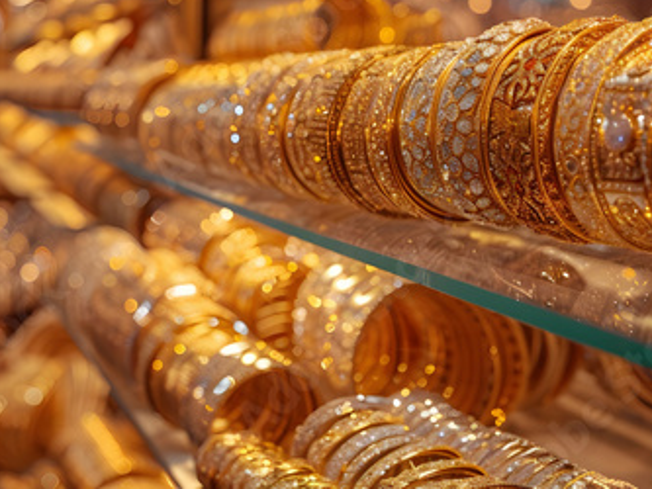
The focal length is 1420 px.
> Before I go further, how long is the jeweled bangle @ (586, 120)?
It's 6.2 centimeters long.
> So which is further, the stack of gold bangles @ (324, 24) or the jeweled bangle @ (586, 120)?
The stack of gold bangles is further.
